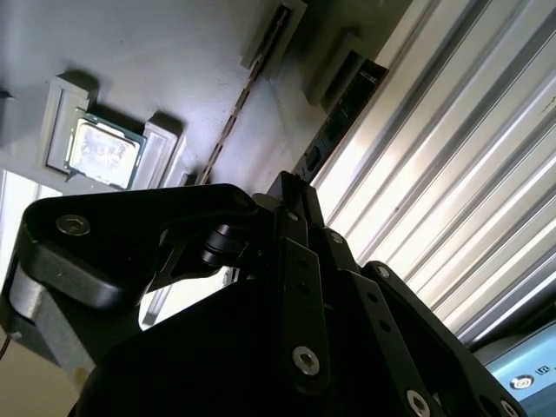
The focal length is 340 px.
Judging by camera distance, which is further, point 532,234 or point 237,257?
point 532,234

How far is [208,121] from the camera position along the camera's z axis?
18.8 centimetres

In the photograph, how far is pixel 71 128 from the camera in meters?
0.179

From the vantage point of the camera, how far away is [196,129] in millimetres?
190

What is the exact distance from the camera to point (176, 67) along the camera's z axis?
0.174 metres

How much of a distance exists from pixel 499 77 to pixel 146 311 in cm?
28.6

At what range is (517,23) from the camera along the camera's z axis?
0.564 ft

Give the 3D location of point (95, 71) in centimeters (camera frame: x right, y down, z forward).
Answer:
(-9.3, -6.9, 17.4)

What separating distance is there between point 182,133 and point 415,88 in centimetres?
13.1

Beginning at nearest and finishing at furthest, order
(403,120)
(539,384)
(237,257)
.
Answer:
(237,257)
(403,120)
(539,384)

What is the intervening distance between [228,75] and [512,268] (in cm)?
24.5

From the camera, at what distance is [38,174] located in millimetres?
202

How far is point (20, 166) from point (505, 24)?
276mm

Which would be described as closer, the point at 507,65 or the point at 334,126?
the point at 334,126

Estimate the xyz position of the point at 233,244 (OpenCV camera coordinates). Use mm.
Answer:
(-14, 12, 108)

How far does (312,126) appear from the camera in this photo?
0.626ft

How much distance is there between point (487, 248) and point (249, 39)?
8.38 inches

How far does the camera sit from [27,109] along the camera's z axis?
0.183 m

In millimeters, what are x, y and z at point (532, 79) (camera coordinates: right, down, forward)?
(139, -70, 186)

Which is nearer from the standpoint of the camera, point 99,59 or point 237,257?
point 237,257

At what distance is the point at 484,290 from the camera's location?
26.6 cm

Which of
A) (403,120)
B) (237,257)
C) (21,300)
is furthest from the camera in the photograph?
(403,120)
